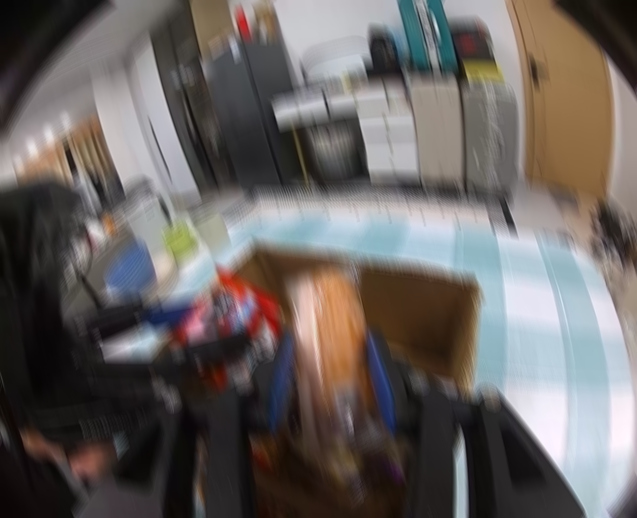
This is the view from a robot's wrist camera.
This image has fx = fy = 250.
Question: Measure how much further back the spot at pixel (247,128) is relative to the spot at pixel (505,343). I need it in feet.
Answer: Just about 5.9ft.

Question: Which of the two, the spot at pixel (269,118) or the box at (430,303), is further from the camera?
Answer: The spot at pixel (269,118) is deeper.

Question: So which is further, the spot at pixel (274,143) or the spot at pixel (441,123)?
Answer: The spot at pixel (274,143) lies farther out.

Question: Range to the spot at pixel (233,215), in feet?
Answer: 7.3ft, roughly.

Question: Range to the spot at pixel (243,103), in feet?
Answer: It's 6.0ft away.

